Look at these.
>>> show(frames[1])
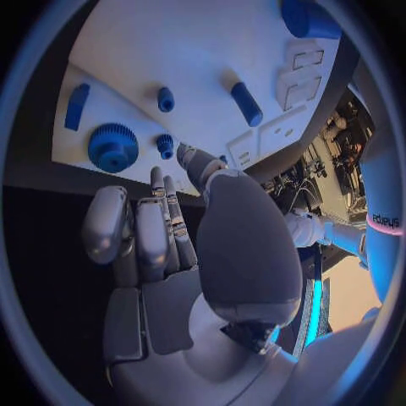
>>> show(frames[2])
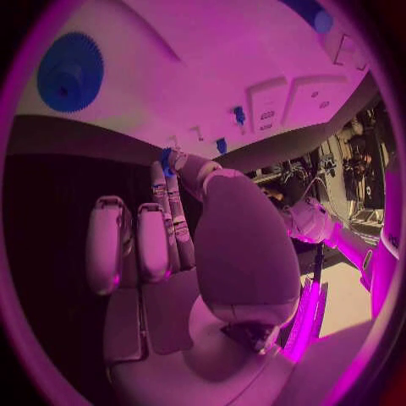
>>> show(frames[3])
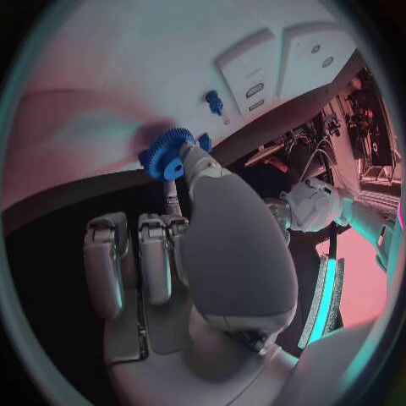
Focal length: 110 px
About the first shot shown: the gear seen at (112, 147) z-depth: 9.3cm.
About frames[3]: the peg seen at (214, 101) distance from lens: 9.8cm.
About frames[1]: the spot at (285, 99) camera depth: 9.9cm.
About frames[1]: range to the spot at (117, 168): 11.6cm.
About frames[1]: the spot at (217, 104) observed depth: 10.6cm.
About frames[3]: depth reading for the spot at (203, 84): 8.2cm.
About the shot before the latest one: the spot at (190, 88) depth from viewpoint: 9.7cm.
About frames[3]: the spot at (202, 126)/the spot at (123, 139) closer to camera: The spot at (123, 139).
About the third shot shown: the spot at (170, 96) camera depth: 8.0cm.
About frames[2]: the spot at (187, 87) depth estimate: 9.5cm.
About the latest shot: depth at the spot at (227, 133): 21.3cm.
